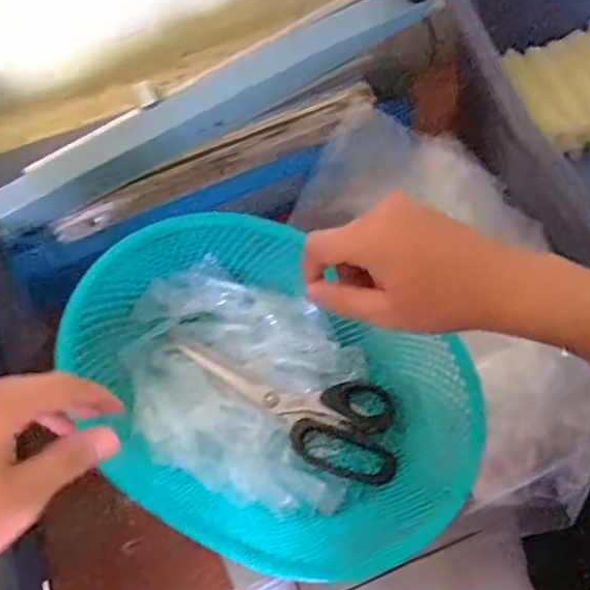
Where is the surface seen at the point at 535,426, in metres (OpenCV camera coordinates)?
(0.193, 0.106, 0.471)

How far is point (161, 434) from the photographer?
0.471 meters

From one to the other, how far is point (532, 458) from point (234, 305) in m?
0.278

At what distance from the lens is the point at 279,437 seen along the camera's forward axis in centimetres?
48.6

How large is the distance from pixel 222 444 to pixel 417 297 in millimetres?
231

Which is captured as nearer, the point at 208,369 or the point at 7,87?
the point at 208,369

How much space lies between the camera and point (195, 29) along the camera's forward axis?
2.018 feet

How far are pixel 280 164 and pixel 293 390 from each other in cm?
20.7

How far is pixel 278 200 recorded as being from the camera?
558 millimetres

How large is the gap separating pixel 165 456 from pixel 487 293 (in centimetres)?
27.8

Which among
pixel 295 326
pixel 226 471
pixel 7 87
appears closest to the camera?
pixel 226 471

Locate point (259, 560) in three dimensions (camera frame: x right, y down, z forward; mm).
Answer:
(-23, 173, 383)

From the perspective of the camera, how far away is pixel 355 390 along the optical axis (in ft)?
1.668

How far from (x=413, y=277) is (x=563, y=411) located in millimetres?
232

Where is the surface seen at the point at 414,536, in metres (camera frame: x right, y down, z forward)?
(0.078, 0.158, 0.384)

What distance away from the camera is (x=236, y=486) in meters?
0.456

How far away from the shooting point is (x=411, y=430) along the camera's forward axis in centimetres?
47.1

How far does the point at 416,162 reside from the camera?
563 millimetres

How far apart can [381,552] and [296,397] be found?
0.153 meters

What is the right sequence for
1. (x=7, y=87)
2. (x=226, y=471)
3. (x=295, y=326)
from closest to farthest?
(x=226, y=471)
(x=295, y=326)
(x=7, y=87)

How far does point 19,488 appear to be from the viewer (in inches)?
10.51

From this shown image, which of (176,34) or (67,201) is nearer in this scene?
(67,201)
